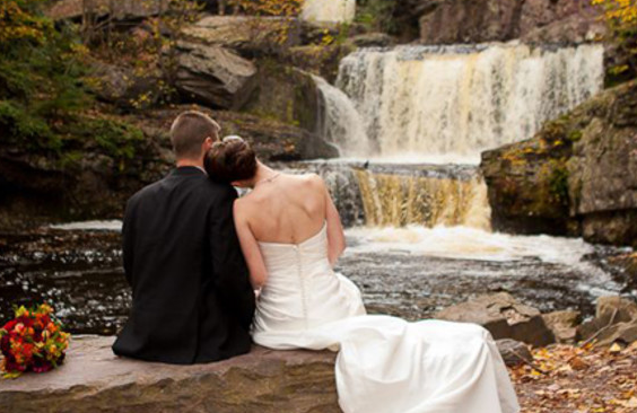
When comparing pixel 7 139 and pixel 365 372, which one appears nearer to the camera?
pixel 365 372

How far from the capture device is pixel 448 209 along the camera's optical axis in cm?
1575

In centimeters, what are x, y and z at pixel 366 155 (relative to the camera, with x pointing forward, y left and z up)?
(2327, -175, 188)

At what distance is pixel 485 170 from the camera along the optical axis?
1526 centimetres

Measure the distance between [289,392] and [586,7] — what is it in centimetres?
2604

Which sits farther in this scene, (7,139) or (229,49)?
(229,49)

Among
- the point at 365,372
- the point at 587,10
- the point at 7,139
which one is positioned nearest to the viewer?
the point at 365,372

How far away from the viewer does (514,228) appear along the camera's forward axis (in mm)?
14986

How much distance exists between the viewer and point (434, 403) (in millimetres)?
3527

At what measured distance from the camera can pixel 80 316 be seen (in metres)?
8.51

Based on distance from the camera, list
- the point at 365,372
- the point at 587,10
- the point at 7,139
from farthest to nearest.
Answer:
the point at 587,10, the point at 7,139, the point at 365,372

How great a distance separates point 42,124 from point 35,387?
43.1 feet

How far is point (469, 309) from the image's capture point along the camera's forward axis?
741 cm

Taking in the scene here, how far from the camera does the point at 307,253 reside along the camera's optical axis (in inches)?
152

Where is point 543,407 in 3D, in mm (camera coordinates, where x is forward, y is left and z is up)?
(4626, -1633, -1461)

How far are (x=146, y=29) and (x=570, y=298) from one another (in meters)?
17.6

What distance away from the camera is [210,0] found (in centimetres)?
3334

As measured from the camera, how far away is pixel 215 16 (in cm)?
2735

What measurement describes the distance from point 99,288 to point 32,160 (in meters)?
6.78

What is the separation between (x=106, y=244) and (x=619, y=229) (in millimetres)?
10441

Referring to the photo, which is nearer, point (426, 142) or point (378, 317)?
point (378, 317)

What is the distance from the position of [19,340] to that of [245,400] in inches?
48.8

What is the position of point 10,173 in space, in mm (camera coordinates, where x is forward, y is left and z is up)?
(15161, 7321, 793)
